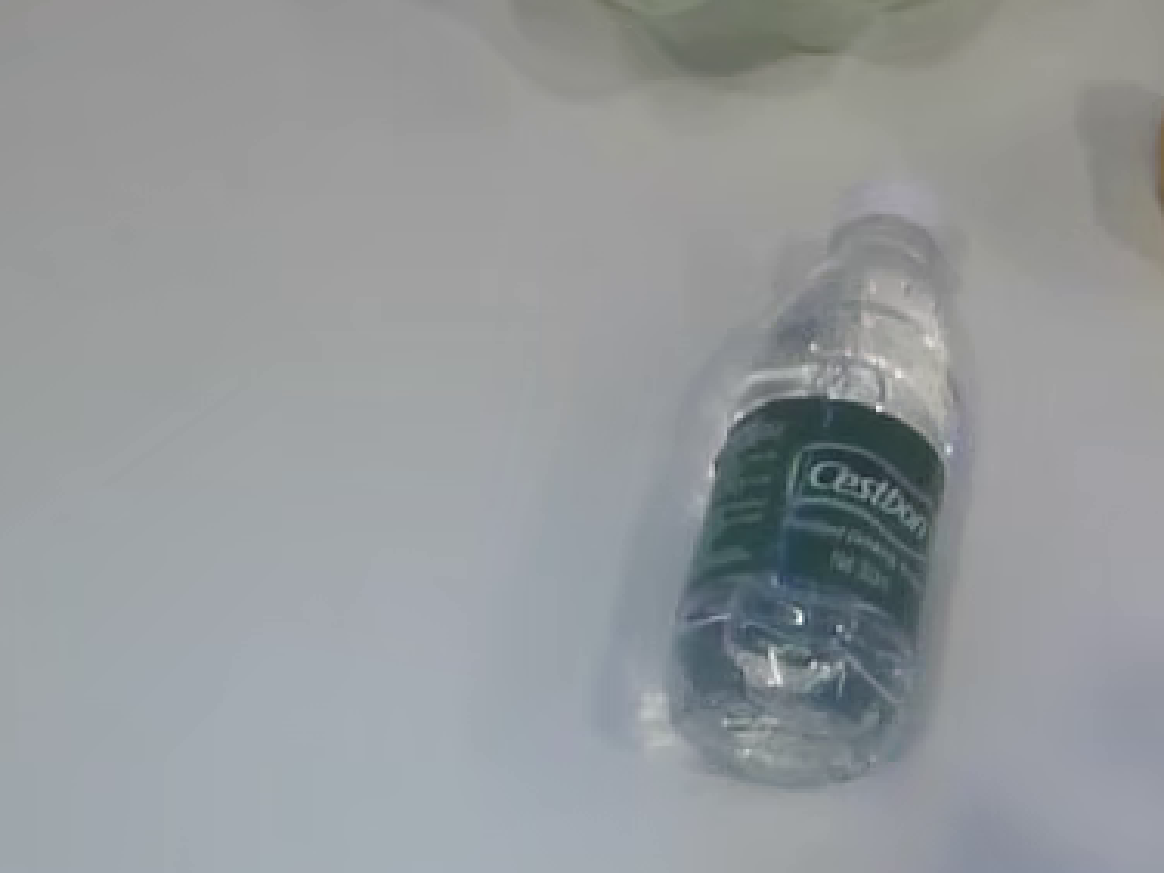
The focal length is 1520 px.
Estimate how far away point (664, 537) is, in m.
0.434
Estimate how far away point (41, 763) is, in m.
0.410
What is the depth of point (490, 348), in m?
0.467
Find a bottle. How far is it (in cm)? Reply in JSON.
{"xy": [818, 546], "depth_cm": 36.4}
